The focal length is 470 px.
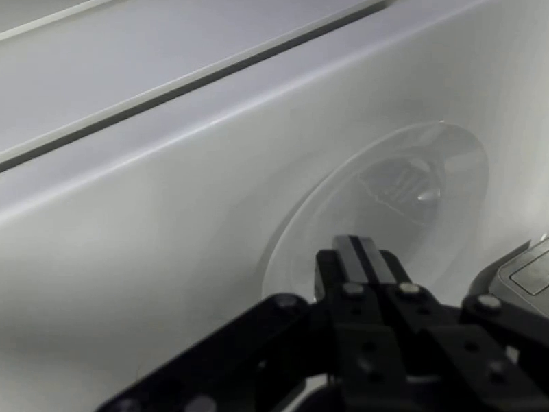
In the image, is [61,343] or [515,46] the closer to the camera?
[61,343]

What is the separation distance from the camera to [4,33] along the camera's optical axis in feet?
1.25

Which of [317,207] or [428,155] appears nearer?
[317,207]

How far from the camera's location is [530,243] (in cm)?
49.3

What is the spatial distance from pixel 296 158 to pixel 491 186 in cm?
20.9

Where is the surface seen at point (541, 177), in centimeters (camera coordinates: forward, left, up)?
(42.1, -23.5, 2.5)

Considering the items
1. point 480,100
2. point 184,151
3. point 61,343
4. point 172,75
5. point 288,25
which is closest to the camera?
point 184,151

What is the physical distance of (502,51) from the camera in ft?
0.97

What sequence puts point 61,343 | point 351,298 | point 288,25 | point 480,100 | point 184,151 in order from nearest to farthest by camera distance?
1. point 351,298
2. point 184,151
3. point 61,343
4. point 288,25
5. point 480,100

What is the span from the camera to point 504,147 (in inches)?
14.17

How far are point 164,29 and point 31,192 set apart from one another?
17.4cm

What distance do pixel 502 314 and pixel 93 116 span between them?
8.45 inches

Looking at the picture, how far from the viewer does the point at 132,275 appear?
0.801ft

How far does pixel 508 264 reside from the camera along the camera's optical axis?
45.0 cm

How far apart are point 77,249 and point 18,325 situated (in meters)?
0.05

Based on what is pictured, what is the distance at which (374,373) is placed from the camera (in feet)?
0.29

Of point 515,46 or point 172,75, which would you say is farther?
point 515,46

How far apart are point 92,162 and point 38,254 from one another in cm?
4.9

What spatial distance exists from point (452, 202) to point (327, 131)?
147mm

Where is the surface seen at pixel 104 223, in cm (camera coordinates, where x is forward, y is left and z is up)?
(21.8, 8.0, -0.8)

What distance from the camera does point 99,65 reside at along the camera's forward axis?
298mm

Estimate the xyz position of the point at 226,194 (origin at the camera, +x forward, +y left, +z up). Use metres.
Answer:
(0.246, 0.025, 0.006)

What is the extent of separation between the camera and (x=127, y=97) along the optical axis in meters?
0.26
